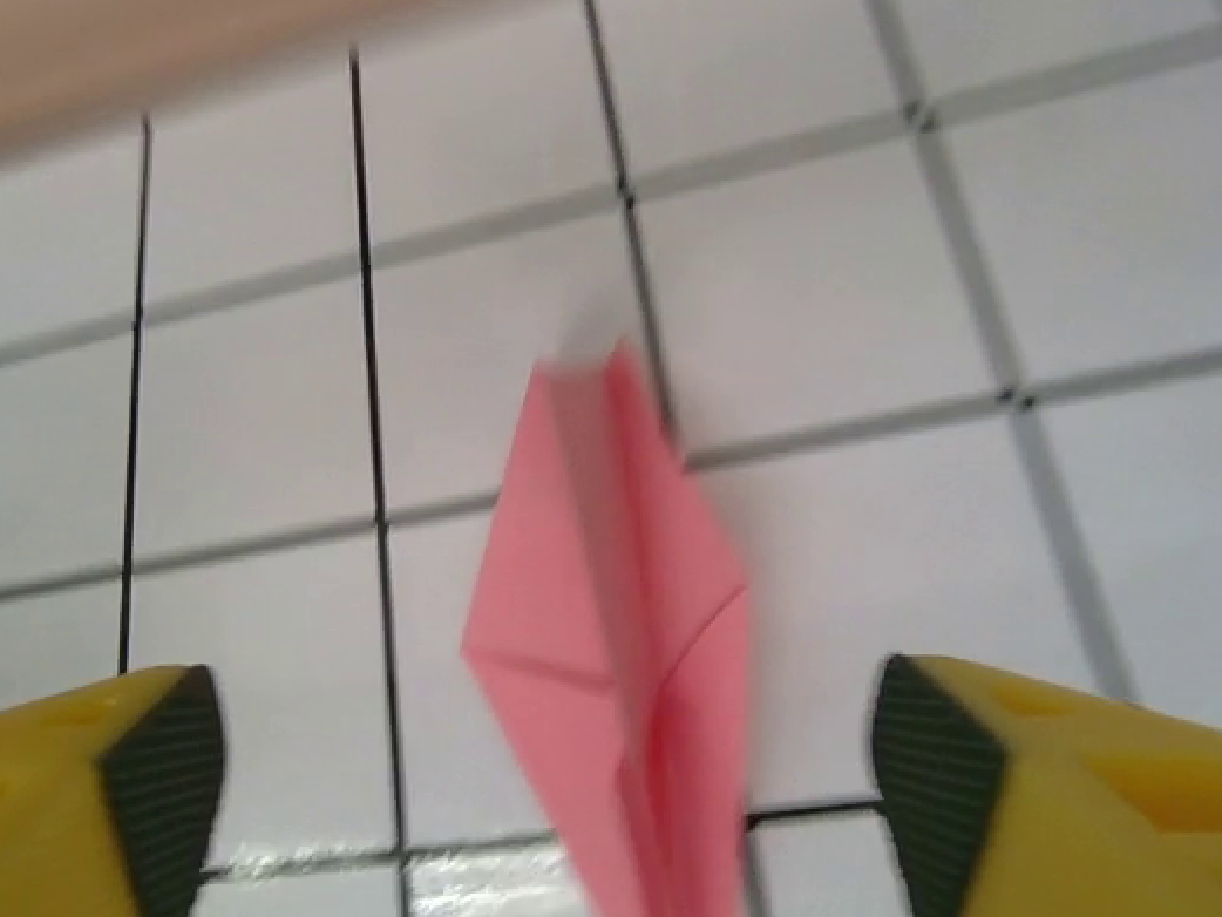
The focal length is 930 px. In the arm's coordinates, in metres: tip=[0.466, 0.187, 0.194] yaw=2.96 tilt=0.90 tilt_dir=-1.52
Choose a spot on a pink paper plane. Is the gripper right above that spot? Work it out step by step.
Pink paper plane: at (608, 650)
Where the gripper would land: (728, 738)
Error right in the image: about -0.030 m
Error up in the image: about 0.023 m
Image right, in the arm's axes = (cos(yaw), sin(yaw)) = (cos(2.96), sin(2.96)) = (-0.984, 0.181)
Image up, in the arm's axes = (-sin(yaw), cos(yaw)) = (-0.181, -0.984)
Move = error right * image right + error up * image up = -0.030 * (-0.984, 0.181) + 0.023 * (-0.181, -0.984) = (0.025, -0.028) m
New position = tip + move = (0.466, 0.187) + (0.025, -0.028) = (0.491, 0.159) m
Distance to move = sqrt(0.025^2 + (-0.028)^2) = 0.038 m
Lined up (within 0.02 m)? 0.038 >= 0.02, so no
